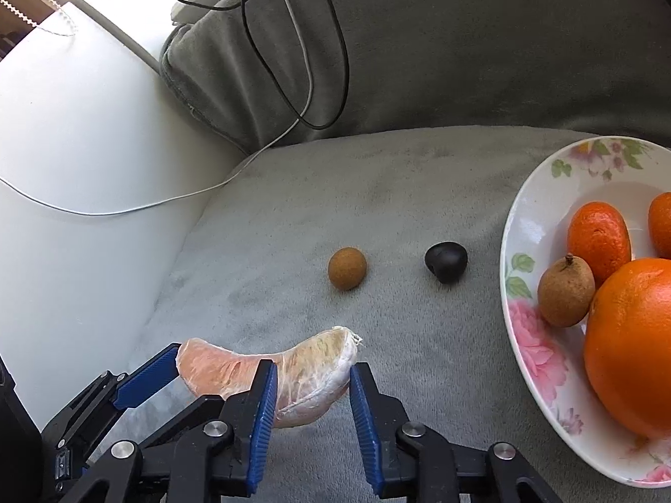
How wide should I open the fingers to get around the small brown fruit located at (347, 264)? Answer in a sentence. For the small brown fruit located at (347, 264), the width is 2.7cm.
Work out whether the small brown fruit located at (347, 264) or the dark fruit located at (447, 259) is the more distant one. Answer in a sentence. Checking the small brown fruit located at (347, 264) against the dark fruit located at (447, 259), the farther from the camera turns out to be the small brown fruit.
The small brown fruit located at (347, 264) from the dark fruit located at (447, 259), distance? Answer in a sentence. A straight line from the small brown fruit located at (347, 264) to the dark fruit located at (447, 259) would be 6.4cm long.
